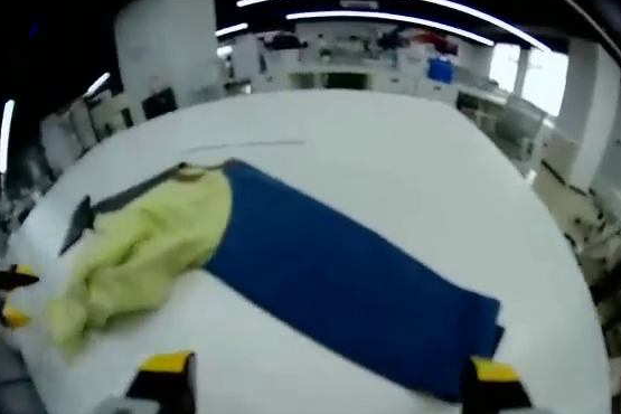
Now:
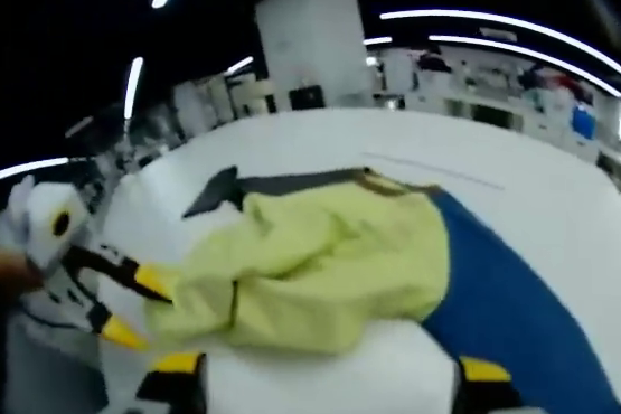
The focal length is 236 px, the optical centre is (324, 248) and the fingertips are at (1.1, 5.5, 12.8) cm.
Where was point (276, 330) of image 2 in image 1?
[113, 302]
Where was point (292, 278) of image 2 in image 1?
[124, 263]
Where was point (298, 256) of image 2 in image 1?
[122, 246]
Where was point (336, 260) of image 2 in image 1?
[146, 242]
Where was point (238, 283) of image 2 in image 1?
[89, 279]
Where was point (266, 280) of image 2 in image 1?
[103, 269]
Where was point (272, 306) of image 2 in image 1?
[108, 286]
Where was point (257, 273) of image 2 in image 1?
[98, 267]
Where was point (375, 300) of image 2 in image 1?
[166, 261]
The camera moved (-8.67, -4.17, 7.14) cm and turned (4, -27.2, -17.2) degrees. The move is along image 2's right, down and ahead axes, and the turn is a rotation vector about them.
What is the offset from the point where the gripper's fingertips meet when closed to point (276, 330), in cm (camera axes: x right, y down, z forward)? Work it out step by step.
Match in image 1: (113, 302)
Lens distortion: too large to triangulate
Depth ≈ 16.4 cm
Right of the camera ≈ -3.5 cm
Down from the camera ≈ 6.0 cm
From the fingertips = (right, down, depth) - fingertips = (-3.5, 6.0, 16.4) - (1.1, 5.5, 12.8) = (-4.6, 0.5, 3.6) cm
Between the fingers? no
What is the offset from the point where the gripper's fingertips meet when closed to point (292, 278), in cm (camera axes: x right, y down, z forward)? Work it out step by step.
Match in image 1: (124, 263)
Lens distortion: too large to triangulate
Depth ≈ 19.6 cm
Right of the camera = (x - centre x) × depth / focal length = (292 - 324) × 19.6 / 236 = -2.7 cm
Down from the camera = (y - centre y) × depth / focal length = (278 - 248) × 19.6 / 236 = 2.5 cm
From the fingertips = (right, down, depth) - fingertips = (-2.7, 2.5, 19.6) - (1.1, 5.5, 12.8) = (-3.8, -3.0, 6.8) cm
Between the fingers? no
